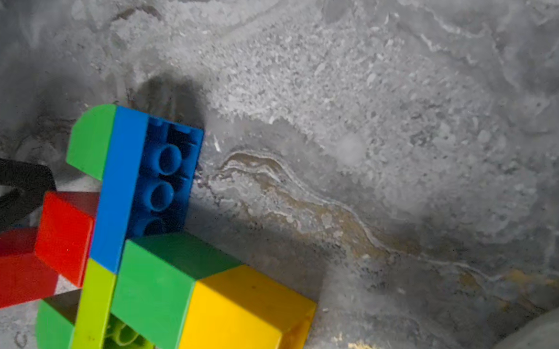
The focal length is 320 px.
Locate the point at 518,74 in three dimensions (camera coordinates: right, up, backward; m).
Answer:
(0.080, 0.031, -0.103)

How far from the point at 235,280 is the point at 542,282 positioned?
0.110 m

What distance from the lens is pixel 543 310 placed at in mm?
94

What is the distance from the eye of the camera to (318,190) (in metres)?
0.135

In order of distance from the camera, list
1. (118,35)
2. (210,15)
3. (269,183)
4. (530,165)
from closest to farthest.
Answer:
(530,165) < (269,183) < (210,15) < (118,35)

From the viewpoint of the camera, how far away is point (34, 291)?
20.4 cm

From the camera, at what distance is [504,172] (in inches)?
4.04

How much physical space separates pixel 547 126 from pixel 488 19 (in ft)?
0.129

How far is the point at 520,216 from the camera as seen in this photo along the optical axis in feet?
0.325

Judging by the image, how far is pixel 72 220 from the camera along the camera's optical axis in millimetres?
158

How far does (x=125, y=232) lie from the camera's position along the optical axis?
0.462 feet

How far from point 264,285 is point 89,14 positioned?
7.44 inches

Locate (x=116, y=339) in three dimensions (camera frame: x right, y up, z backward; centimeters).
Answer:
(-7.4, -7.1, -15.1)

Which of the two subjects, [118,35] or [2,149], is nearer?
[118,35]

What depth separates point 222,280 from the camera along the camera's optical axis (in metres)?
0.129

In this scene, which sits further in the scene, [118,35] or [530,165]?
[118,35]

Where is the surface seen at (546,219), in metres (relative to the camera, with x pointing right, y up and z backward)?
(0.087, -0.014, -0.096)

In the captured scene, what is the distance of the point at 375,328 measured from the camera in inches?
4.67

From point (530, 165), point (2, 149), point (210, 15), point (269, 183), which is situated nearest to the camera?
point (530, 165)

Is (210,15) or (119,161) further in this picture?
(210,15)

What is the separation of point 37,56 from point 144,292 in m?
0.190

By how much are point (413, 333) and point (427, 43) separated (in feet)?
0.330

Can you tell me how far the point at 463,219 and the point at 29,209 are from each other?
0.659 ft
